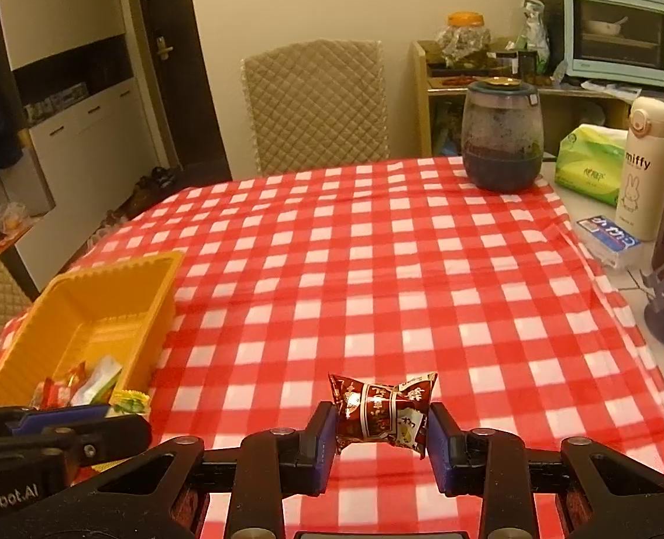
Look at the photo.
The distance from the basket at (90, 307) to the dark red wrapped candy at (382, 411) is 0.51 metres.
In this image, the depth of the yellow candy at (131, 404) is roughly 0.19 metres.
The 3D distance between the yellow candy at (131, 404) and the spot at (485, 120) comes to 0.58 metres.
